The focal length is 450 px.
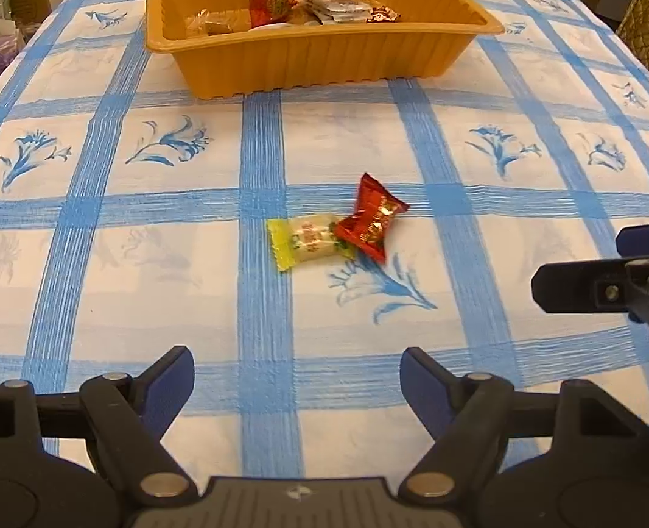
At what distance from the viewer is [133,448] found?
0.221 feet

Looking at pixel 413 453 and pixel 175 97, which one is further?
pixel 175 97

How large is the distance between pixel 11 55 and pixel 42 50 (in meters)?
0.728

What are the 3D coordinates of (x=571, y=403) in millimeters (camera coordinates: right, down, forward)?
(51, 29, 81)

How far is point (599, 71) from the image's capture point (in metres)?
0.436

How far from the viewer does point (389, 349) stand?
227 millimetres

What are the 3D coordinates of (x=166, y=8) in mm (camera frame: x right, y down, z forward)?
(-130, -213, 320)

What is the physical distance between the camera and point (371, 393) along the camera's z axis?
214mm

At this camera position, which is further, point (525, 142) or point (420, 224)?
point (525, 142)

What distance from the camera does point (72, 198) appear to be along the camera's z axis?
0.862 ft

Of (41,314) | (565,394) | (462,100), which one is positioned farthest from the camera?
(462,100)

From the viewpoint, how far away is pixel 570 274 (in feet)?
0.497

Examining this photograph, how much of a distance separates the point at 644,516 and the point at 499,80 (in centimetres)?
41.4

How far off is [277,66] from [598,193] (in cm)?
26.7

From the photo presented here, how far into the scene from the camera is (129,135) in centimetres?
29.7

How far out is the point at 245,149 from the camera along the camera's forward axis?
0.973 feet

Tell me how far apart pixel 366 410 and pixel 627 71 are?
0.545 meters
